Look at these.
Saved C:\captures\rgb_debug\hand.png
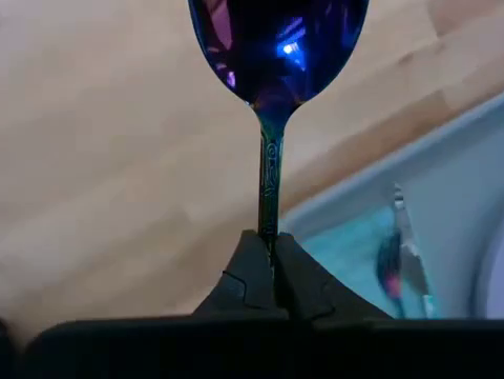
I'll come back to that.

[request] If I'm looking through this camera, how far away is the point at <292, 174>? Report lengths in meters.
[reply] 0.306 m.
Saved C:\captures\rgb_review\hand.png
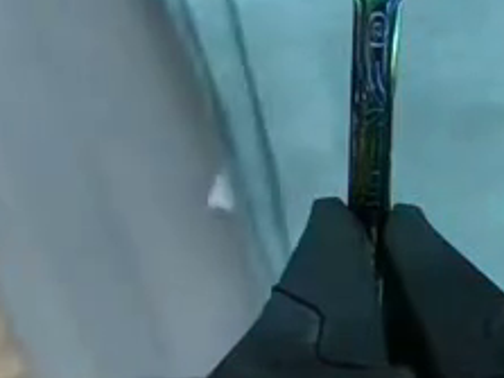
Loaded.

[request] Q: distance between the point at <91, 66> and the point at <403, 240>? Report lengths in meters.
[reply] 0.073 m.
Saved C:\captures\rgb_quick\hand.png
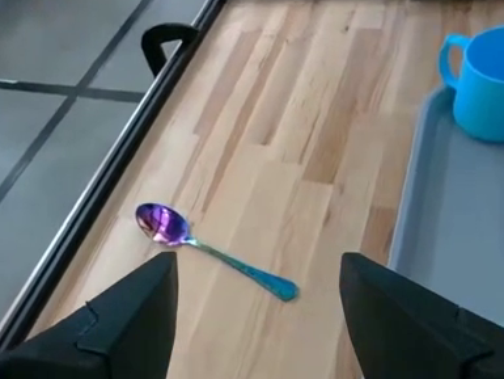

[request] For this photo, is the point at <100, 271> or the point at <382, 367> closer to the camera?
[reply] The point at <382, 367>.
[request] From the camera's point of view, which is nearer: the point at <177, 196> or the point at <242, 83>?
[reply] The point at <177, 196>.
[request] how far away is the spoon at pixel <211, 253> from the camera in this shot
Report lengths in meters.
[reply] 0.463 m.
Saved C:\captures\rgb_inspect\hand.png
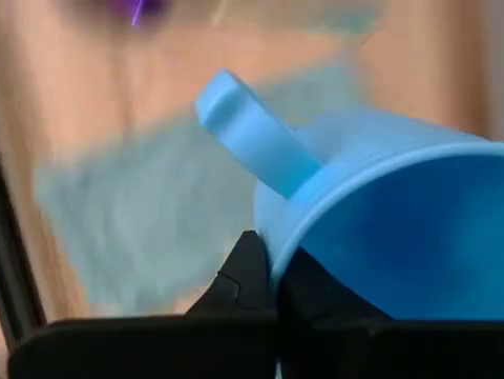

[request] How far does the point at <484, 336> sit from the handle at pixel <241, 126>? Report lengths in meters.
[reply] 0.062 m.
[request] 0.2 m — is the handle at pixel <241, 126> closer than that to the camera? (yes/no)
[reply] Yes.
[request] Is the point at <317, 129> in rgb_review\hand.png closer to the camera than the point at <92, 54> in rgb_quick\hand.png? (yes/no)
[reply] Yes.
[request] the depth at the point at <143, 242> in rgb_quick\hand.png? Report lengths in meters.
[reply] 0.491 m.
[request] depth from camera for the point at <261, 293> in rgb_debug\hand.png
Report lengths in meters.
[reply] 0.067 m.
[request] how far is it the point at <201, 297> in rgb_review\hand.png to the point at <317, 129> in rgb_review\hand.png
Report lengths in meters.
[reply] 0.042 m.
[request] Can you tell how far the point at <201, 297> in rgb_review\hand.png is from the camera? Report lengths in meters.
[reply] 0.156 m.
